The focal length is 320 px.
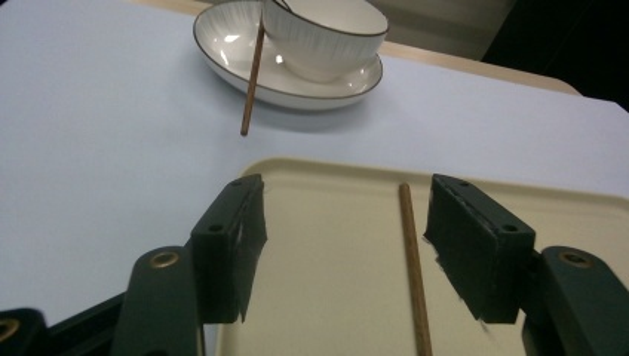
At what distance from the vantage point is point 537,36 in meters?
1.186

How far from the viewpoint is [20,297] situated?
0.465 feet

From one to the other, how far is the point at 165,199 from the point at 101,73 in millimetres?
141

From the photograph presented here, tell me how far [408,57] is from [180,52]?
0.324 metres

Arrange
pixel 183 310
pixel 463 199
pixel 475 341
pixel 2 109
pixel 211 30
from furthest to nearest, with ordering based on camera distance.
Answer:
pixel 211 30, pixel 2 109, pixel 475 341, pixel 463 199, pixel 183 310

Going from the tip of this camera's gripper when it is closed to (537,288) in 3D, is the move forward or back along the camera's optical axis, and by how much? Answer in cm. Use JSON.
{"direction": "back", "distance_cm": 4.7}

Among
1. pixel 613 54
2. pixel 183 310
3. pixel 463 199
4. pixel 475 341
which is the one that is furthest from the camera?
pixel 613 54

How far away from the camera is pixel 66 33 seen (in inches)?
11.03

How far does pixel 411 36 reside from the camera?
5.215ft

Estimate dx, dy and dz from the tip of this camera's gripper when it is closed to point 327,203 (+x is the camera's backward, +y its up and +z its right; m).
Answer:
(-0.106, -0.010, -0.001)

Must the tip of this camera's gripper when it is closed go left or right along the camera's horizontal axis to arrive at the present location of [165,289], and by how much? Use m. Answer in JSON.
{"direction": "left", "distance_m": 0.038}

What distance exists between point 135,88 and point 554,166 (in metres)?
0.409

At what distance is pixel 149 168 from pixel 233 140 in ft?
0.205

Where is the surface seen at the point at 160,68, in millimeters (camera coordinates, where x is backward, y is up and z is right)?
(-281, 96, -135)

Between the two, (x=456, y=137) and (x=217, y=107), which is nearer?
(x=217, y=107)

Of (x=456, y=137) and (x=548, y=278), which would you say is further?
(x=456, y=137)

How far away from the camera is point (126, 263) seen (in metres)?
0.163

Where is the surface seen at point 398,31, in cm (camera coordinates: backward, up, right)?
(-156.4, 71.4, 40.8)

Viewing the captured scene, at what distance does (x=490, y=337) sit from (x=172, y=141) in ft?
0.780

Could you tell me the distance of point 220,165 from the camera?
22.3 cm

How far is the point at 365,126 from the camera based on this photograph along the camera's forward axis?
29.9 cm

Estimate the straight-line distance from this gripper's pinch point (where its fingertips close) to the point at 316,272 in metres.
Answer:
0.085

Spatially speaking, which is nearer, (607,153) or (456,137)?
(456,137)

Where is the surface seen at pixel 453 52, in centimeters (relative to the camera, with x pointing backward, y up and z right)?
(-168.4, 66.0, 72.8)

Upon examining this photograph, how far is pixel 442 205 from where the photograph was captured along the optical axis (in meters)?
0.093

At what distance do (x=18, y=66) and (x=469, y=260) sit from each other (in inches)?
12.63

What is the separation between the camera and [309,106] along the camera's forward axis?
267mm
